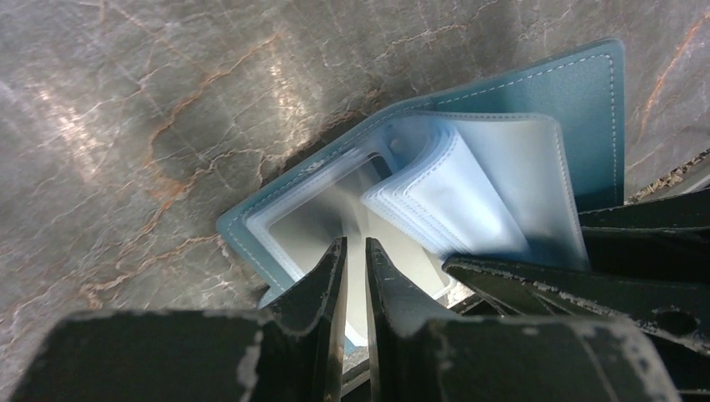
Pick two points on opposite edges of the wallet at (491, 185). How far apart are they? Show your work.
Real span ≈ 14.9 cm
Edge pixels: (255, 268), (622, 140)
Span in pixels = √((622 - 255)² + (268 - 140)²) = 389 px
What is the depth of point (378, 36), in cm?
14.3
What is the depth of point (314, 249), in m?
0.156
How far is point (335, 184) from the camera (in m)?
0.144
